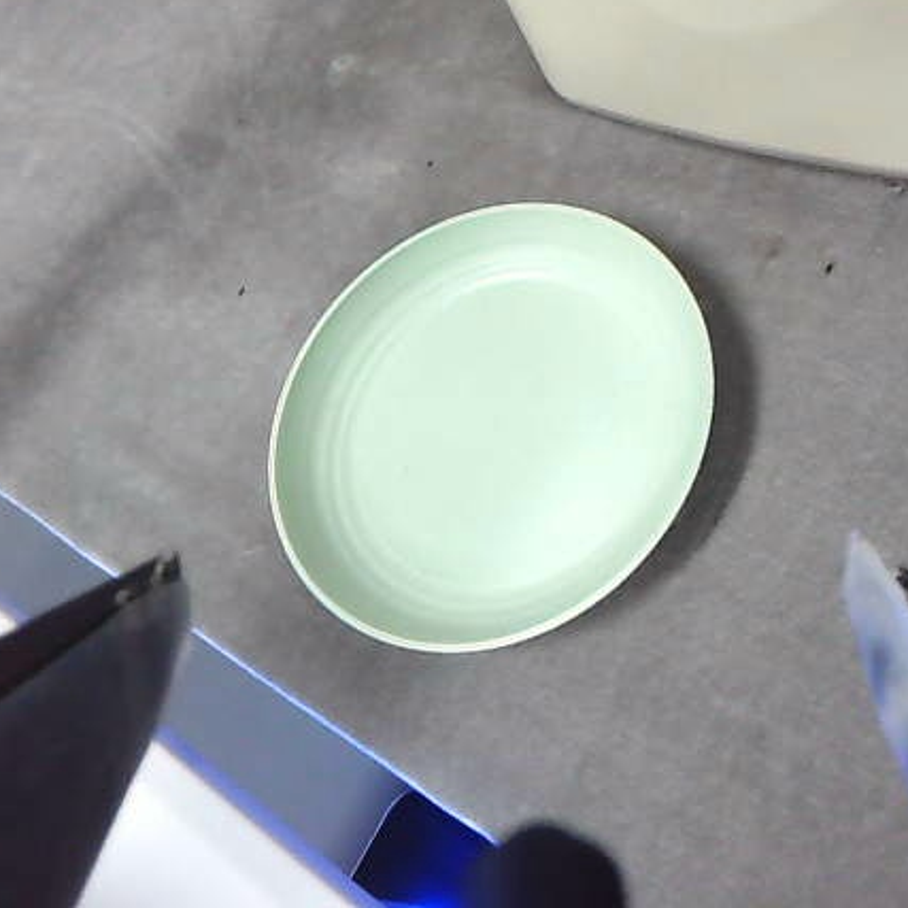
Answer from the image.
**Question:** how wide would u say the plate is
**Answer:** about 198 mm

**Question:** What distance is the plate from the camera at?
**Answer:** about 409 mm

